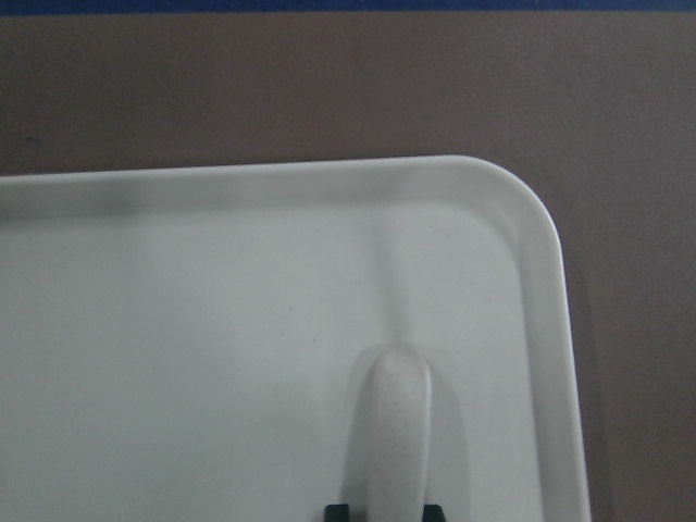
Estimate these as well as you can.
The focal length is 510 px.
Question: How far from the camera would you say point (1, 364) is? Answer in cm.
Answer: I'd estimate 15.7 centimetres.

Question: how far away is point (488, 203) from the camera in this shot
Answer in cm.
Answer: It's roughly 16.5 centimetres from the lens.

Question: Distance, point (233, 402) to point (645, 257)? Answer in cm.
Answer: Around 14.5 centimetres, point to point.

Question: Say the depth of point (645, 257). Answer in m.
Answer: 0.171 metres or so.

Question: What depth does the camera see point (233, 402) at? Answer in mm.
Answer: It's roughly 158 millimetres from the lens.

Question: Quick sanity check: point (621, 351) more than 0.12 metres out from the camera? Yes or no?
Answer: yes

